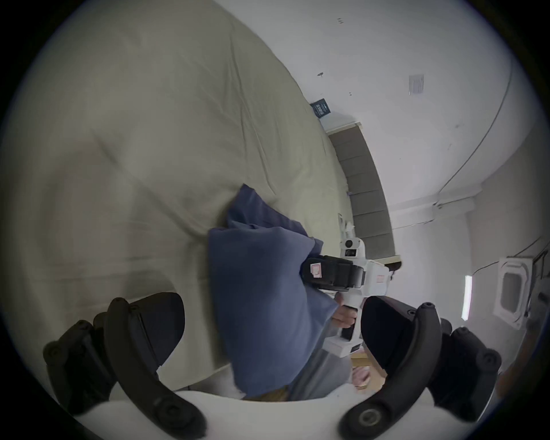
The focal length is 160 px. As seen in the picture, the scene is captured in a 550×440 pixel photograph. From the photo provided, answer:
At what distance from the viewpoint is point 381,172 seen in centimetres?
201.8

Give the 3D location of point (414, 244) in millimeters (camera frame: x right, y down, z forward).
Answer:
(2510, 437, 2219)

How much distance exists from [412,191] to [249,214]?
3168mm

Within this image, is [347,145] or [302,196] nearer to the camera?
[302,196]

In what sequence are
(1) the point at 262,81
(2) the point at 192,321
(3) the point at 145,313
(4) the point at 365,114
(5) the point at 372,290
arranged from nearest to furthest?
1. (3) the point at 145,313
2. (2) the point at 192,321
3. (5) the point at 372,290
4. (1) the point at 262,81
5. (4) the point at 365,114

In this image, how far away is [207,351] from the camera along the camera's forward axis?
0.310 ft

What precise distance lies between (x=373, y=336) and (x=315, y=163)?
539mm

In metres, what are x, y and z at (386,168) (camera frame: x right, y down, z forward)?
(1.671, -0.777, 1.987)

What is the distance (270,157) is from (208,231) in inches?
6.69

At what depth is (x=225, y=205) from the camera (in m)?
0.147

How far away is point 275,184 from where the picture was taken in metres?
0.244

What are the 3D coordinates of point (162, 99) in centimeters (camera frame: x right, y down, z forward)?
(-10.1, -10.8, 9.4)

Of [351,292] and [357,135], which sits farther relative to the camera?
[357,135]

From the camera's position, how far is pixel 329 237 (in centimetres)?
51.1

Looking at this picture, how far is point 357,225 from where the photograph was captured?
41.27 inches

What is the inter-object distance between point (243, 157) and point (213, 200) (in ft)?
0.259

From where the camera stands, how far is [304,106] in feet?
2.210

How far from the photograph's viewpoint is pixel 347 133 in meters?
1.194

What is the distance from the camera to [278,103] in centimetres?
34.6

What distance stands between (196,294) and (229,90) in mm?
257

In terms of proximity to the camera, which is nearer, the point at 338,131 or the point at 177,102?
the point at 177,102

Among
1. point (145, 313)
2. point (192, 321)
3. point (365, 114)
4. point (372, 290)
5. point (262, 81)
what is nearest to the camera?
point (145, 313)

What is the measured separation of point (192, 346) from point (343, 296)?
8.98 inches
